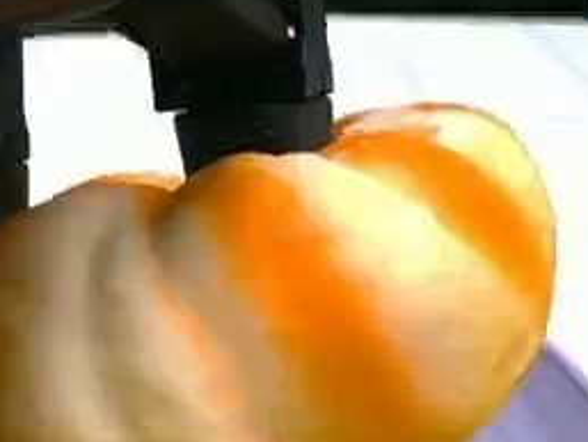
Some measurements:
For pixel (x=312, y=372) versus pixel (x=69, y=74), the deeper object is pixel (x=69, y=74).
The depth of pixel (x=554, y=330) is 28.8 centimeters.
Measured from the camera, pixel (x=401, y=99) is 42.6 centimeters away.
